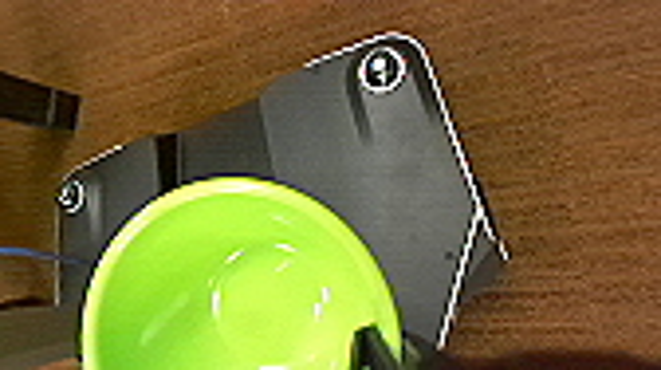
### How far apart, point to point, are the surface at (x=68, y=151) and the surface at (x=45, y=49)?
~325mm.

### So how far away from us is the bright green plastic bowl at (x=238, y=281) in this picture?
~171mm.

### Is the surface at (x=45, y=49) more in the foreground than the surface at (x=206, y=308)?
No.

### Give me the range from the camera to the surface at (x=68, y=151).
~949mm.

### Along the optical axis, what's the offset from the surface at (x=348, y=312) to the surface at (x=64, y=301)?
~424mm.

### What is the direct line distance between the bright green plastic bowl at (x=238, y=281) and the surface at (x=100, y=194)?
~538mm.

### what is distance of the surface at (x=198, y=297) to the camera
~169mm.

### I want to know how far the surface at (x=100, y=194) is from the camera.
~590mm.

